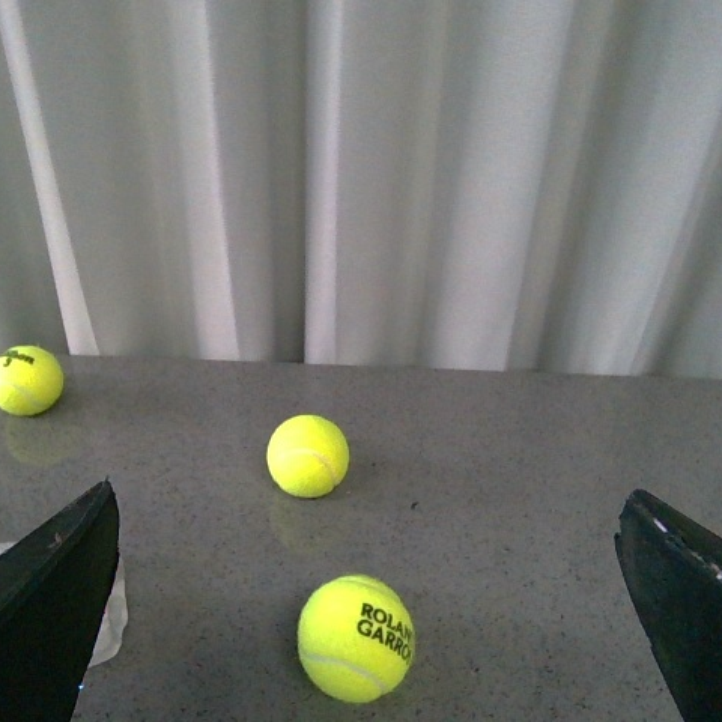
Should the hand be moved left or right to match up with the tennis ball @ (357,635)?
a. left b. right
b
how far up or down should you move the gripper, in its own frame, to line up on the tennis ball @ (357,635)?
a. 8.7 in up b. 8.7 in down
b
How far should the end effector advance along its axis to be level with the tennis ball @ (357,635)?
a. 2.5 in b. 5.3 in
b
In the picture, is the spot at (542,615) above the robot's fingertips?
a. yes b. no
b
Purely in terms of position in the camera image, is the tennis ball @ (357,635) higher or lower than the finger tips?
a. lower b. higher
a
